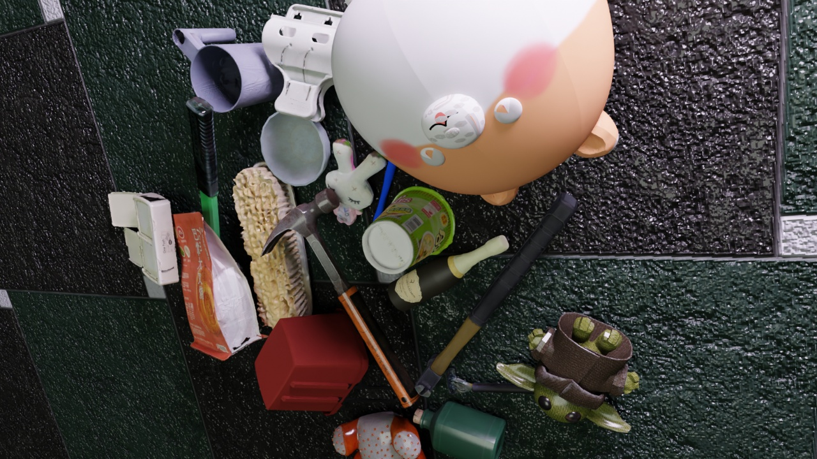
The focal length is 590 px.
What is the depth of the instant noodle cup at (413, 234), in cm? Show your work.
Edges: (374, 268), (445, 198)
Physical size: about 12.7 cm
Apparent size = sqrt((445 - 374)^2 + (268 - 198)^2) = 100 px
Depth = focal length * physical size / apparent size = 590 * 12.7 / 100 = 74.9 cm
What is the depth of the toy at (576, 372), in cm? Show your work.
Edges: (498, 372), (636, 372)
Physical size: about 17.1 cm
Apparent size = 636 - 498 = 138 px
Depth = focal length * physical size / apparent size = 590 * 17.1 / 138 = 73.1 cm
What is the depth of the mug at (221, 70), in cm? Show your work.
Edges: (173, 31), (280, 93)
Physical size: about 16.4 cm
Apparent size = sqrt((280 - 173)^2 + (93 - 31)^2) = 124 px
Depth = focal length * physical size / apparent size = 590 * 16.4 / 124 = 78.0 cm
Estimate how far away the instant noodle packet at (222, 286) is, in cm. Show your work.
Edges: (199, 212), (222, 360)
Physical size: about 23.5 cm
Apparent size = sqrt((222 - 199)^2 + (360 - 212)^2) = 150 px
Depth = focal length * physical size / apparent size = 590 * 23.5 / 150 = 92.4 cm
